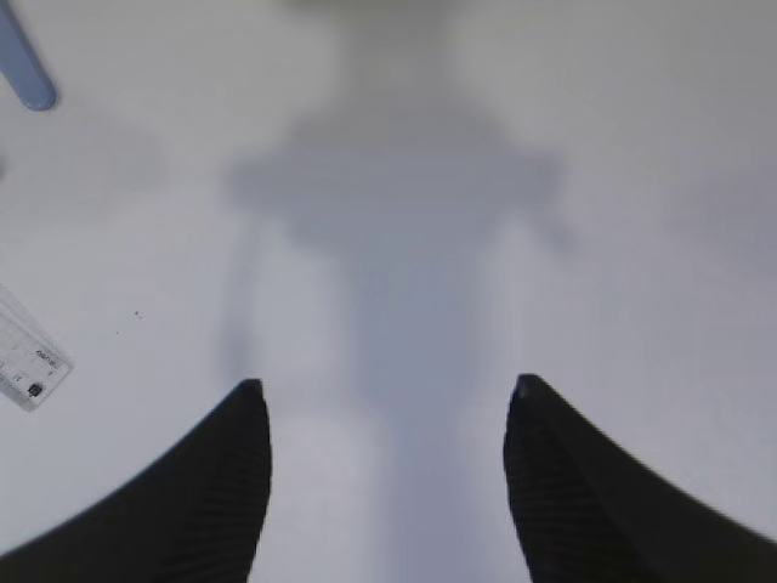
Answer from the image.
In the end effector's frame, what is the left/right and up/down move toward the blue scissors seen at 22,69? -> Move the gripper 17.0 cm to the left and 4.1 cm up.
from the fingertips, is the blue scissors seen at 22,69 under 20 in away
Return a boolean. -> true
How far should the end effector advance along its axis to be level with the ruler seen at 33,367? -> Looks like 14.9 cm.
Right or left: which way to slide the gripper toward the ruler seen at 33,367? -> Left, no doubt.
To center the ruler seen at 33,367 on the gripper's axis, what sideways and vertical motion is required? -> To center the ruler seen at 33,367 on the tool axis, the gripper moves 16.7 cm to the left and 9.0 cm down.
